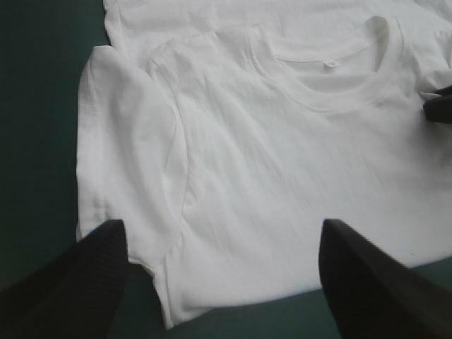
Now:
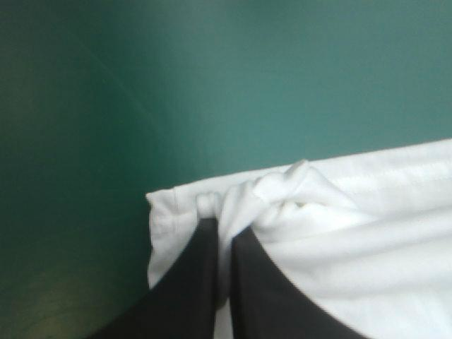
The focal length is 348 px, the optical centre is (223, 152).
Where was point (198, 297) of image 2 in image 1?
on the gripper
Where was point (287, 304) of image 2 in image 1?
on the gripper
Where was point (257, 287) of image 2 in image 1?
on the gripper
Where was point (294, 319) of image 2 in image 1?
on the gripper
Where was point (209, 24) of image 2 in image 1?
out of view
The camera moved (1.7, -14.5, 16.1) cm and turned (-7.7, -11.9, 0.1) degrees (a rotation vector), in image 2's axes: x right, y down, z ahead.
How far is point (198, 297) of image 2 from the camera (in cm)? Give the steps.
Same point in image 1: it moves with the camera, so can't triangulate
Estimated depth ≈ 7.2 cm
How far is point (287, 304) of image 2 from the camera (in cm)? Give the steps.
Same point in image 1: it moves with the camera, so can't triangulate
Estimated depth ≈ 6.9 cm
